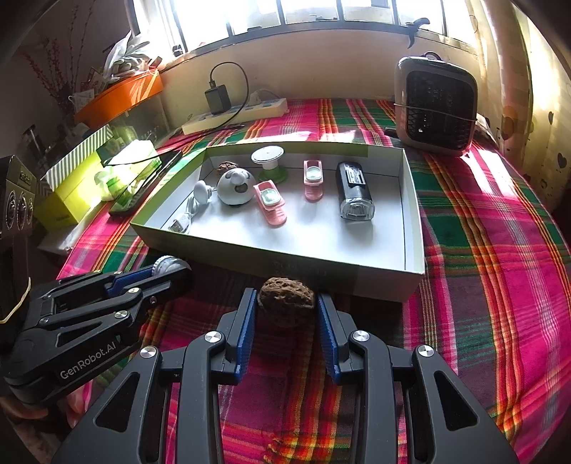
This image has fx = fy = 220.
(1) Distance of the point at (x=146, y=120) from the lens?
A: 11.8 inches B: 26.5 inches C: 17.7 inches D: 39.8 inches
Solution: C
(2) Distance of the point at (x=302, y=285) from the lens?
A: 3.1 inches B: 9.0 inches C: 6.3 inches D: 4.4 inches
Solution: D
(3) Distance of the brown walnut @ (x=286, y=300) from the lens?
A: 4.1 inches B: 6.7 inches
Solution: A
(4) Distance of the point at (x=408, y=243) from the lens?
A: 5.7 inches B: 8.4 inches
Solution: A
